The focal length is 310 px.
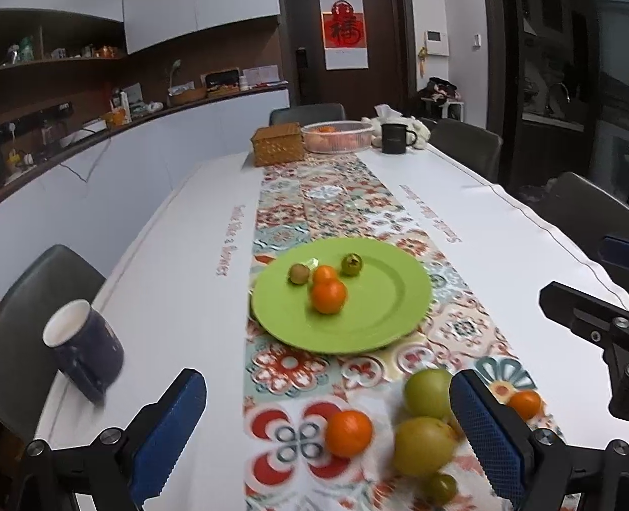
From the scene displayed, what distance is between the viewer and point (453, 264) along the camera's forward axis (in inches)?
16.42

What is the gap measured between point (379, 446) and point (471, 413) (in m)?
0.170

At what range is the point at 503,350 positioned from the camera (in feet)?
0.914

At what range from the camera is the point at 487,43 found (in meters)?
1.394

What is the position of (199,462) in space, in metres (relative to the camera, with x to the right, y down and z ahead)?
(-0.105, 0.179, 0.215)

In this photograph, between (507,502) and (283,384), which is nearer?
(507,502)

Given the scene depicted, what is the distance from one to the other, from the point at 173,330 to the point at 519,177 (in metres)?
2.295

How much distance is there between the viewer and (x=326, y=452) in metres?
0.218

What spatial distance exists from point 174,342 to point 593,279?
62.9 cm

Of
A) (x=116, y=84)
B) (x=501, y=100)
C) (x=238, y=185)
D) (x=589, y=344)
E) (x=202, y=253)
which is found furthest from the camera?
(x=116, y=84)

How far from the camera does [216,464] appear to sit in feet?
0.698

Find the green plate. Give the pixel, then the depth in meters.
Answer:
(397, 296), 0.363 meters

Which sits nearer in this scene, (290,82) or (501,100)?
(501,100)

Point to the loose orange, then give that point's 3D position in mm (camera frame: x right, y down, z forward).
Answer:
(349,433), at (25, 131, 200)

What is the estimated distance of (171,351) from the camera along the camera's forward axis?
33.3cm

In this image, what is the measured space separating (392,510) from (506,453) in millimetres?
175

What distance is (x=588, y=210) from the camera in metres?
0.425

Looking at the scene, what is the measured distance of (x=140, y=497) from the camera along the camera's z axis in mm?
51

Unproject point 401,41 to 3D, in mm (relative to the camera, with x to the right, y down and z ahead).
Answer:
(648, -1706, 1940)
